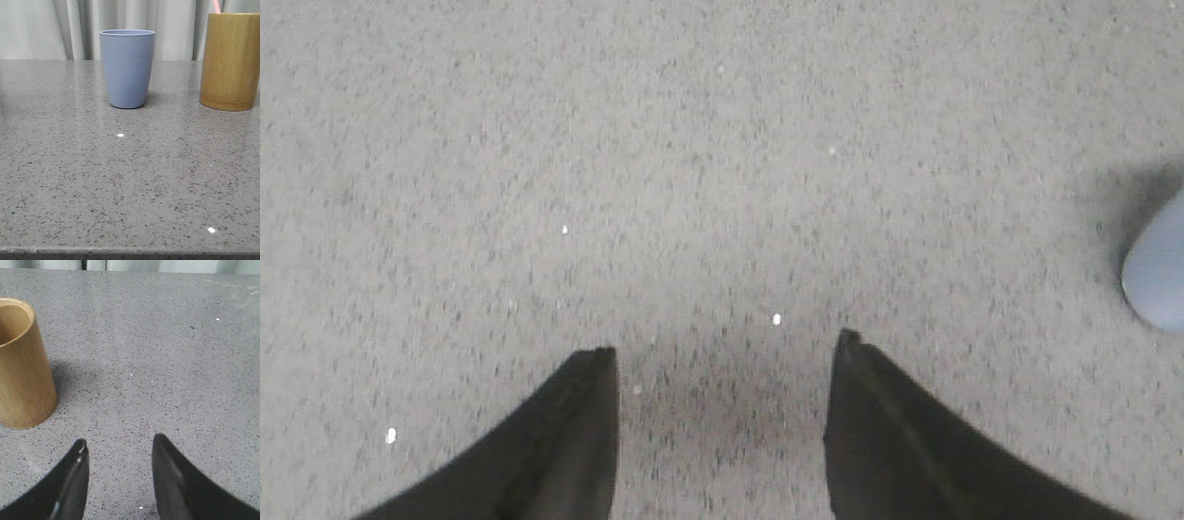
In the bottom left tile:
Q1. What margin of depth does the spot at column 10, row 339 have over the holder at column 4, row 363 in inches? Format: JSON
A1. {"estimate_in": 2.8}

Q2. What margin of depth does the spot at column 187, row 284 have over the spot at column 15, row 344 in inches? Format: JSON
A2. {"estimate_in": 12.5}

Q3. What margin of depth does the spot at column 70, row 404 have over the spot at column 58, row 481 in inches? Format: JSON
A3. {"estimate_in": 10.4}

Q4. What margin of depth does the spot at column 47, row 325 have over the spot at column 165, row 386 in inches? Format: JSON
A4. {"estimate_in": 2.9}

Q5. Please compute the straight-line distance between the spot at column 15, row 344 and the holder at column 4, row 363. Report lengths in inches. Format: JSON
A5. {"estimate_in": 0.8}

